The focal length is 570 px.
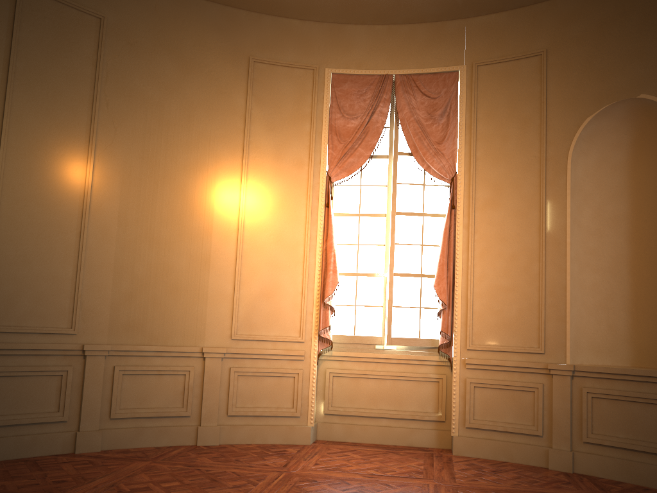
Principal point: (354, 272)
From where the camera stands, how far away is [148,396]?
5070 mm

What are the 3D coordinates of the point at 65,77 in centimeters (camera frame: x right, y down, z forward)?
(-244, -164, 481)

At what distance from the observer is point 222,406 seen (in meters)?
5.33

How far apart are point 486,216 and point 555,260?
0.77m

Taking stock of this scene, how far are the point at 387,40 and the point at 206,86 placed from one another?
1898mm

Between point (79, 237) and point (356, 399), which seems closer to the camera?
point (79, 237)

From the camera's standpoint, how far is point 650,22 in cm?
473

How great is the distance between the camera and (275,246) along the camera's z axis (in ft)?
18.4

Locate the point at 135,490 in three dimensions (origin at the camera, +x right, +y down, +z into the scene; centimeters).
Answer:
(-142, 141, 369)

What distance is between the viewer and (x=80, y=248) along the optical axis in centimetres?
481

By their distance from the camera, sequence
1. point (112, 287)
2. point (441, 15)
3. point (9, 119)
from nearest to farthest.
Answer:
point (9, 119)
point (112, 287)
point (441, 15)

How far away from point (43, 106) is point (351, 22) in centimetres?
305

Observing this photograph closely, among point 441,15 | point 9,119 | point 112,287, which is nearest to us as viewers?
point 9,119

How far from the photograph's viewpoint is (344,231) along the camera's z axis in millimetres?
5917

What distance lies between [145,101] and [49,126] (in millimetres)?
877

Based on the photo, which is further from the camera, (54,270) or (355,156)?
(355,156)

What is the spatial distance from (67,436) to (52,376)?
507 mm

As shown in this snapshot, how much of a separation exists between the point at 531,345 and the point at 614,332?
742 mm

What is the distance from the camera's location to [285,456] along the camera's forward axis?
4898 mm

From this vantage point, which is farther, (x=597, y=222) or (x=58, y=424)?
(x=597, y=222)

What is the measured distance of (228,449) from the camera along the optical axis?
16.6 feet

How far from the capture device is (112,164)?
502 cm

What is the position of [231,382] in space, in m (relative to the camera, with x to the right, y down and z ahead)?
(-1.15, 1.03, 5.35)
